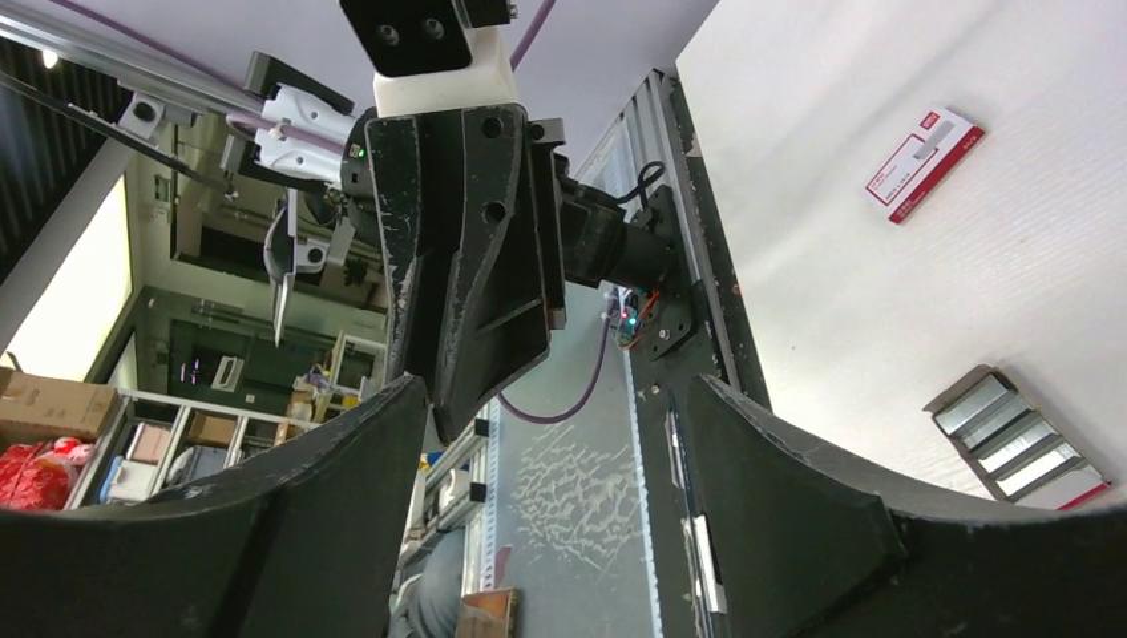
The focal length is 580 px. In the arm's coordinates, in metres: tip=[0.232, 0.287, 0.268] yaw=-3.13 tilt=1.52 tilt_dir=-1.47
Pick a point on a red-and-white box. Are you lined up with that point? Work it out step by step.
Red-and-white box: at (924, 162)
Spot straight below the gripper: (1050, 517)
Gap right in the picture ≈ 0.023 m (measured in the arm's xy plane; from this camera angle, the point appears left of the landing spot)
Gap up in the picture ≈ 0.207 m
Picture right, in the arm's axes = (cos(yaw), sin(yaw)) = (cos(-3.13), sin(-3.13)) = (-1.000, -0.012)
Picture up, in the arm's axes = (-sin(yaw), cos(yaw)) = (0.012, -1.000)
Move = gap right × picture right + gap up × picture up = 0.023 × (-1.000, -0.012) + 0.207 × (0.012, -1.000) = (-0.021, -0.207) m
New position = tip + move = (0.232, 0.287) + (-0.021, -0.207) = (0.211, 0.080) m
Length of the move = √((-0.021)² + (-0.207)²) = 0.208 m
Lined up (within 0.02 m)? 0.208 ≥ 0.02, so no
